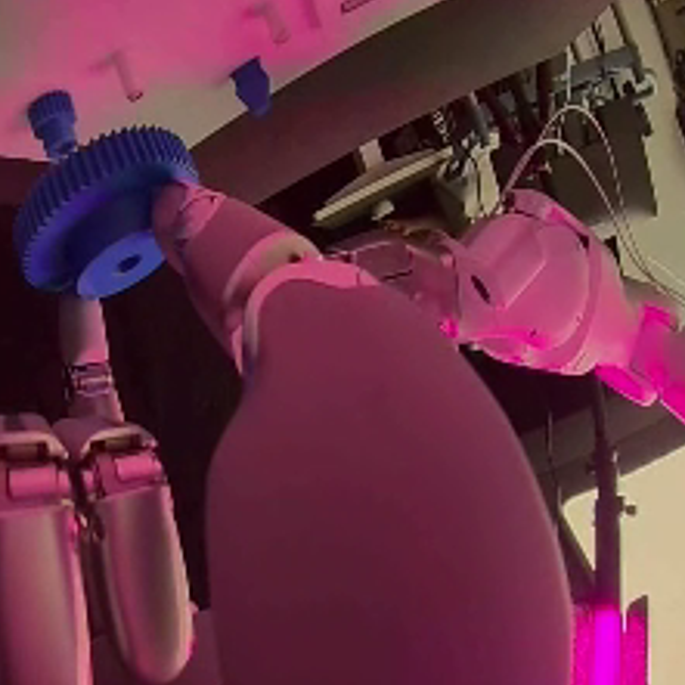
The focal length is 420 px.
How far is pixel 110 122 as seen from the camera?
19.8 cm

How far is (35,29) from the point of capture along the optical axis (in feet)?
0.351

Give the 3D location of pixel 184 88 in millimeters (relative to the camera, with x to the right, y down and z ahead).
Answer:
(-84, -121, 215)

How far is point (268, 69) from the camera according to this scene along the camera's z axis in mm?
249

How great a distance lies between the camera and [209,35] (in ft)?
0.599

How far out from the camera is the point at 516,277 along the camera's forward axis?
0.268 m

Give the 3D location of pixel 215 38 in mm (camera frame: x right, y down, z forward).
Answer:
(-57, -127, 188)

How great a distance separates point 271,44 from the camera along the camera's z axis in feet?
0.730

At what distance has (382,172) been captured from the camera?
155.1cm

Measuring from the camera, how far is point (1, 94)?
12.0cm
